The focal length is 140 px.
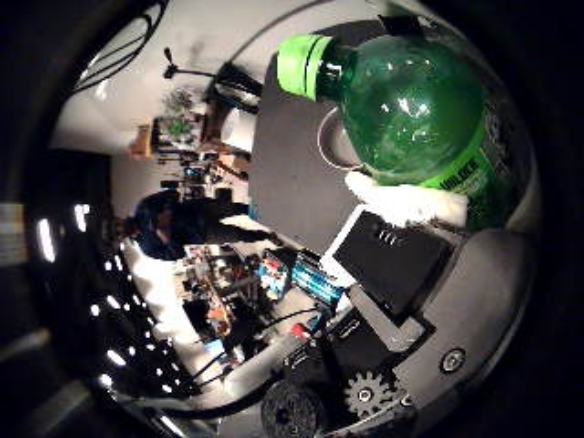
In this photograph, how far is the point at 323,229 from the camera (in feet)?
1.25

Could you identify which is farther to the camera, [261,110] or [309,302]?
[309,302]

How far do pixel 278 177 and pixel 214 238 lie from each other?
3.344ft

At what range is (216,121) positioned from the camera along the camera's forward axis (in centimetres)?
96.1

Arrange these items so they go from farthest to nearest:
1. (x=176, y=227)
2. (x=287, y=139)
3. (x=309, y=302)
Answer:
(x=309, y=302)
(x=176, y=227)
(x=287, y=139)

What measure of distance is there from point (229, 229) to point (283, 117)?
1.16 metres

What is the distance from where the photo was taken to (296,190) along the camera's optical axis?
1.438 ft

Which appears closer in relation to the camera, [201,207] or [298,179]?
[298,179]

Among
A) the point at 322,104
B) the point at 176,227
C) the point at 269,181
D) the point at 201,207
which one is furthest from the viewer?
the point at 201,207

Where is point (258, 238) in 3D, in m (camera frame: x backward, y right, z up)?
(-1.640, -0.366, -0.260)

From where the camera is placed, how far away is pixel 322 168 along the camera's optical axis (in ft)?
1.21

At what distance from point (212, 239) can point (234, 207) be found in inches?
17.62

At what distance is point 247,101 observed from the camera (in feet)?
3.35

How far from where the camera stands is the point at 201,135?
3.147 feet

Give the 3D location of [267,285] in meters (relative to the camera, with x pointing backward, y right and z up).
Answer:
(-1.690, -0.279, -0.896)

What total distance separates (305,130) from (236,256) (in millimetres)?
3102

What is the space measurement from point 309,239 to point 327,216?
96 millimetres

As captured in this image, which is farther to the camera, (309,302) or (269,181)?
(309,302)

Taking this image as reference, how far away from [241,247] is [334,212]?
2712mm

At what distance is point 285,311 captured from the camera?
232.2 cm

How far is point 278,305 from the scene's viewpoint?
244.2cm

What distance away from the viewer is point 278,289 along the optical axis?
1592mm

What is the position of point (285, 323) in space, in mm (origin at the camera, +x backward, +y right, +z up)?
(-2380, -67, -2163)
